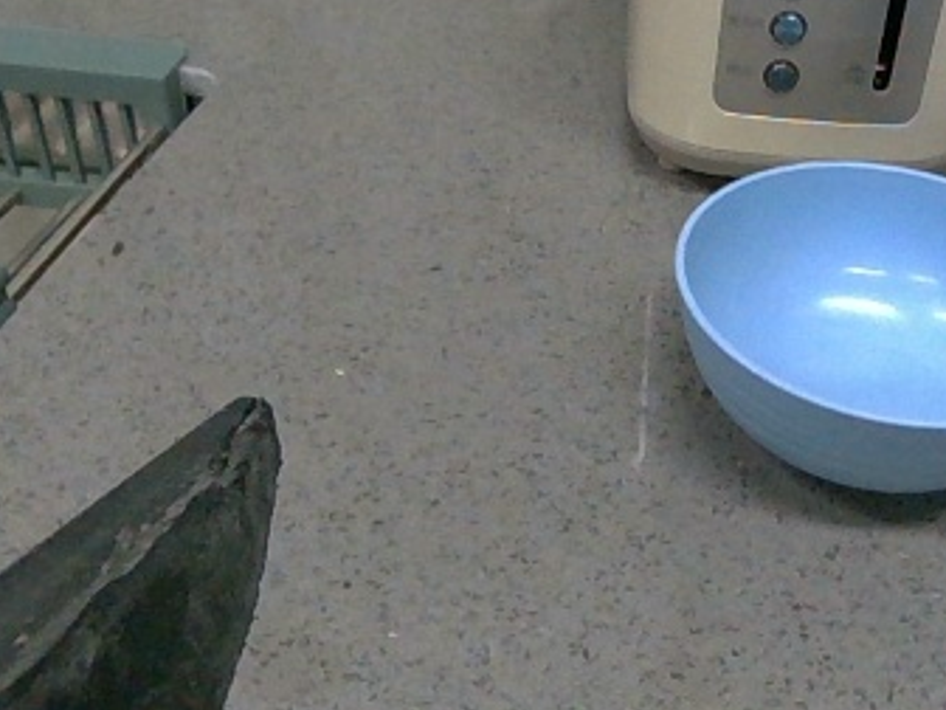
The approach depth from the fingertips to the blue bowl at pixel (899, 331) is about 26.0cm.
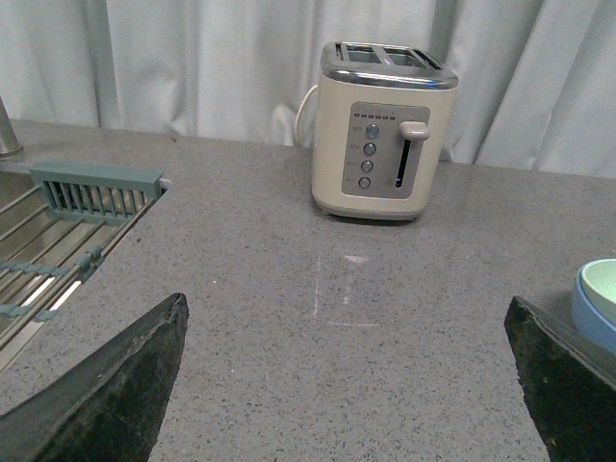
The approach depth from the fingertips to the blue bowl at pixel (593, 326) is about 15.3cm.
